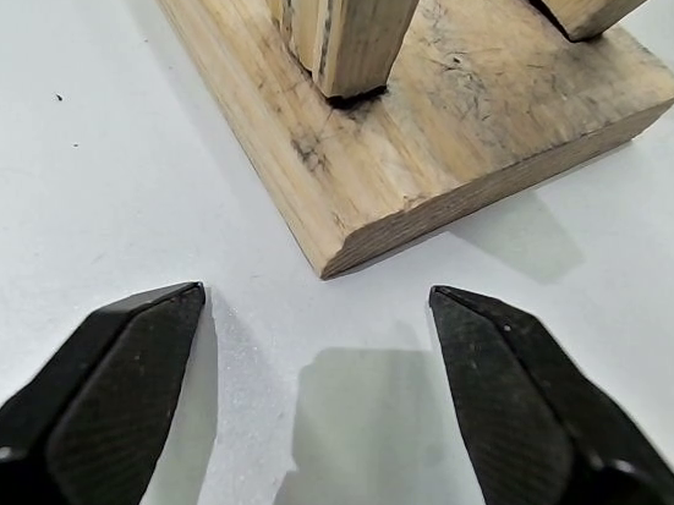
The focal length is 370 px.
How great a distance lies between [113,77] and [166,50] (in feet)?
0.071

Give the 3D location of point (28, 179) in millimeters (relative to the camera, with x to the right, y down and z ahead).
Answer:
(-91, -21, 108)

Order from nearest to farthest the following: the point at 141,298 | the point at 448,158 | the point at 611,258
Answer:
1. the point at 141,298
2. the point at 448,158
3. the point at 611,258

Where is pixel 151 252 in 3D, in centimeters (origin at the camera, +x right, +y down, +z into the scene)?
(-5.3, 0.0, 10.5)

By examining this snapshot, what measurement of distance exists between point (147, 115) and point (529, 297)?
0.139 meters

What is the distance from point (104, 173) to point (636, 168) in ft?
0.653

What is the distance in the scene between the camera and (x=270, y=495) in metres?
0.085

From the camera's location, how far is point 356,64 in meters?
0.095

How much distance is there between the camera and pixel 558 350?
63 mm

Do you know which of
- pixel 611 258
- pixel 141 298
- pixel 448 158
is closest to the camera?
pixel 141 298

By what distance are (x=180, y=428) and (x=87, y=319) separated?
3.8 centimetres

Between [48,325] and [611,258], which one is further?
[611,258]

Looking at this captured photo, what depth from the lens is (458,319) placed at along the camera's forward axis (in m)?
0.082

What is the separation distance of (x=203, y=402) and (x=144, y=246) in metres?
0.048

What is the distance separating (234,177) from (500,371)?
3.71 inches

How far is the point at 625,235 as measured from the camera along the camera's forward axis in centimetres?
14.2

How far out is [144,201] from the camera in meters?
0.111

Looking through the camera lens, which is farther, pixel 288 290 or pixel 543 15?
pixel 543 15

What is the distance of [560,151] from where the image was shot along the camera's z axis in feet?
0.396

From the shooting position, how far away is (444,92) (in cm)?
11.5

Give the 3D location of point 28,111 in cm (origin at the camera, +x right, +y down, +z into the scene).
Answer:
(-9.7, -4.4, 11.7)

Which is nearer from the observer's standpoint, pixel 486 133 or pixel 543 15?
pixel 486 133

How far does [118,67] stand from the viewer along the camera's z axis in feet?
0.426
